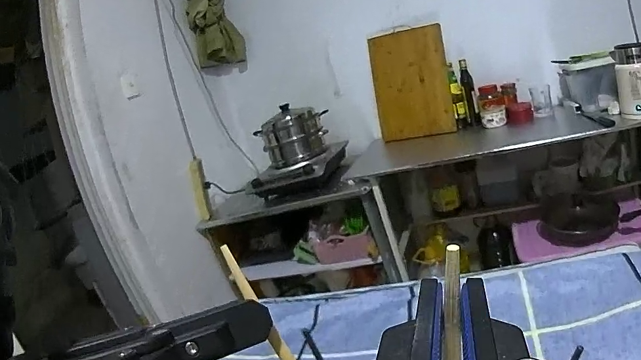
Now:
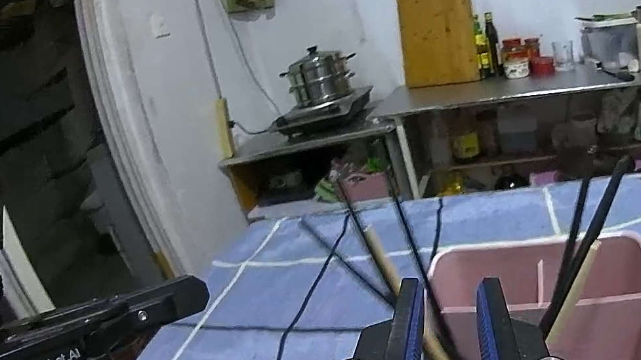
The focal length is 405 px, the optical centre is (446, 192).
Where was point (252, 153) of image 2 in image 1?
[229, 215]
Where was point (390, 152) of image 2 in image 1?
[367, 213]
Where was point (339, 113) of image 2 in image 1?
[314, 174]
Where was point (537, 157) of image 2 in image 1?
[519, 207]
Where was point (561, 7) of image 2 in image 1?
[537, 49]
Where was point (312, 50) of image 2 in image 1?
[284, 107]
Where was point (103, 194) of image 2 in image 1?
[86, 251]
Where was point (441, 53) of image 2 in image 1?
[417, 104]
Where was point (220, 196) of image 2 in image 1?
[201, 258]
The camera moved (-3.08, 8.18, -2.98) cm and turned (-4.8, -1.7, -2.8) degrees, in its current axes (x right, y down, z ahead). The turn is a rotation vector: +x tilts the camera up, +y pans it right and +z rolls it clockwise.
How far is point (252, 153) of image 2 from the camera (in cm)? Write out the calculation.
Same point in image 1: (229, 215)
Lens distortion: too large to triangulate
Estimated depth ≈ 141.1 cm
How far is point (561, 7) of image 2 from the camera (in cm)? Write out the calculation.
Same point in image 1: (537, 49)
Lens distortion: too large to triangulate
Estimated depth ≈ 148.7 cm
